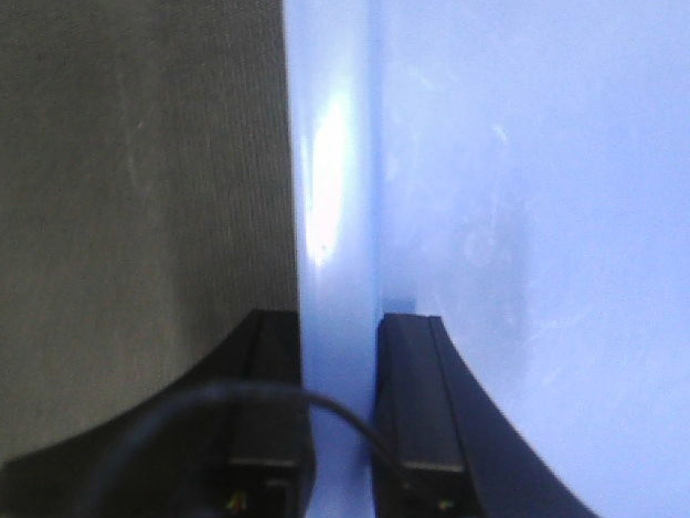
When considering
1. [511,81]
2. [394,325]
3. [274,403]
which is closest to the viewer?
[274,403]

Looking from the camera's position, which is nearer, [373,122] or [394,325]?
[394,325]

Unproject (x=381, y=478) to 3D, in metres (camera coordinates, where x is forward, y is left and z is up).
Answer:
(0.083, -0.005, -0.033)

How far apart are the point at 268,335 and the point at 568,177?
0.09m

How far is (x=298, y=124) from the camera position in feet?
0.31

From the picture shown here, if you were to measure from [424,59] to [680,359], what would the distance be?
103mm

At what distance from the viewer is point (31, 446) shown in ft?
0.76

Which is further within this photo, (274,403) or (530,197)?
(530,197)

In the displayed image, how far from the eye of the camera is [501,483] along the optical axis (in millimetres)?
67

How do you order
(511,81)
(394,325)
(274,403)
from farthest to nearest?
(511,81) > (394,325) > (274,403)

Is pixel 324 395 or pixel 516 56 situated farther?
pixel 516 56

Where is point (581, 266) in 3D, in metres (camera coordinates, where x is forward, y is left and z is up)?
(0.144, -0.061, -0.002)

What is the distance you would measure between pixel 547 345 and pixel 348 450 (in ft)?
0.25

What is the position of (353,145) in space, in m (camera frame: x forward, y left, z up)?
(0.097, -0.002, 0.020)

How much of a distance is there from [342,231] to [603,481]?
11.2 centimetres

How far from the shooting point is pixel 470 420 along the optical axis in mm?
80

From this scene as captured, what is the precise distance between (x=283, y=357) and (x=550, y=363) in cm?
8.6

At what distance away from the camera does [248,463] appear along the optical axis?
0.07m

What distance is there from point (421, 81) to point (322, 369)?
3.00 inches

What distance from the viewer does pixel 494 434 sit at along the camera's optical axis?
0.08m

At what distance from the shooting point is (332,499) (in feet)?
0.32

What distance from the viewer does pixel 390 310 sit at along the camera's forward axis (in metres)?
0.15

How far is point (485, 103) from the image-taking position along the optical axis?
134 millimetres
